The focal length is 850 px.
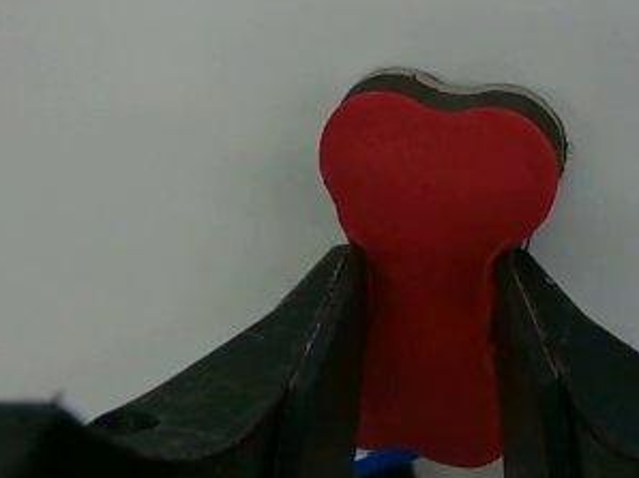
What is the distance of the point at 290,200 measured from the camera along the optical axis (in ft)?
0.52

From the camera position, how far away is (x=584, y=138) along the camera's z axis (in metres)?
0.15

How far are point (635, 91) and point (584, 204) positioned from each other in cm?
2.5

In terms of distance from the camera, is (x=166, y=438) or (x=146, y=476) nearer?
(x=146, y=476)

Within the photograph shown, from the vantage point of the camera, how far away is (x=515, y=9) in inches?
5.54

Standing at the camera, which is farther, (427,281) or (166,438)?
(427,281)

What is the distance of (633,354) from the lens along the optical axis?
0.09m

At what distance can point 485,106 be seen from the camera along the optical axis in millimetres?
133

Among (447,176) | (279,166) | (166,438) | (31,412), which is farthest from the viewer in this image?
(279,166)

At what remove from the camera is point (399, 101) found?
13.1 centimetres

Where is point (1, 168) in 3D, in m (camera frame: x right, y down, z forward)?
(-0.054, -0.013, 0.152)

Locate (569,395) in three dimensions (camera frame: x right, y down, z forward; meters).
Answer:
(0.024, 0.015, 0.081)

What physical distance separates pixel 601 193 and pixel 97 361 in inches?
4.08

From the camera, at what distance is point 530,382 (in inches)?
3.52

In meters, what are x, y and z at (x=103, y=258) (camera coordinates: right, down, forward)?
(-0.039, 0.003, 0.164)

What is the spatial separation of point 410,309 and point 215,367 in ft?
0.18

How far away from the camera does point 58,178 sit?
6.06 inches

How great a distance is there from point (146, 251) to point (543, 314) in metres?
0.08

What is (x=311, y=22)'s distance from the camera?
0.14 metres

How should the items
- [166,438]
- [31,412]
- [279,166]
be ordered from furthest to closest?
[279,166], [166,438], [31,412]

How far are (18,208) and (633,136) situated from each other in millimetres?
113

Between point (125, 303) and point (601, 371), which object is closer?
point (601, 371)
